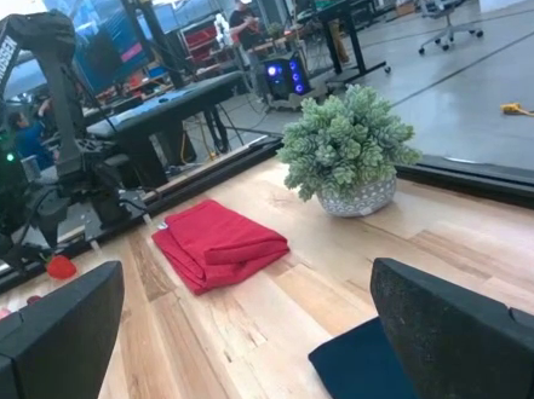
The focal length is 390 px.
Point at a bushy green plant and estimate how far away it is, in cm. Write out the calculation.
Pixel: (343, 151)
Edges: (285, 162), (407, 124)
Size in the image = sqrt((407 - 285)^2 + (162 - 124)^2) = 128 px
Actual size: about 13.4 cm
Distance = focal length * actual size / size in the image = 390 * 13.4 / 128 = 40.8 cm
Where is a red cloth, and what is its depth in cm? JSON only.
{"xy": [251, 246], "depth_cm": 46.4}
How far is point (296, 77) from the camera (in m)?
3.925
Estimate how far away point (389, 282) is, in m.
0.097
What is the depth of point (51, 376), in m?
0.069
